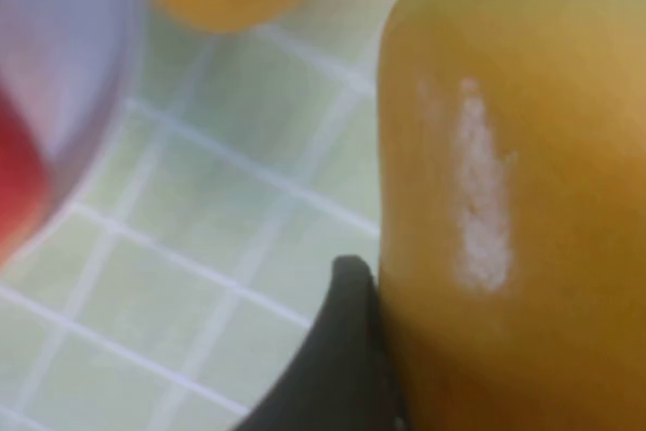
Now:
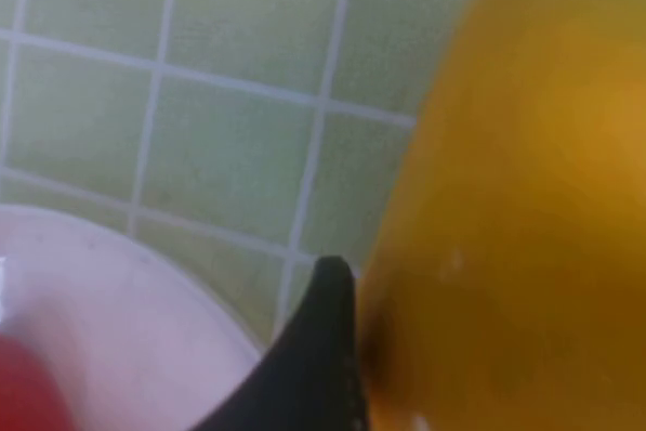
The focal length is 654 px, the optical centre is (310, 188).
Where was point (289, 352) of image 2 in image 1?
on the gripper
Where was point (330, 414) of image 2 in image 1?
on the gripper
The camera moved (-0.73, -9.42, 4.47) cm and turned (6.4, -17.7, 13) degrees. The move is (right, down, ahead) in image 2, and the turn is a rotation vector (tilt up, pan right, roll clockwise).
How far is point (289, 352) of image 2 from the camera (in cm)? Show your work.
In image 1: it moves with the camera, so can't triangulate
Depth by eye: about 8.8 cm
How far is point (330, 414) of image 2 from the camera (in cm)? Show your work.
In image 1: it moves with the camera, so can't triangulate
Depth by eye: about 7.4 cm
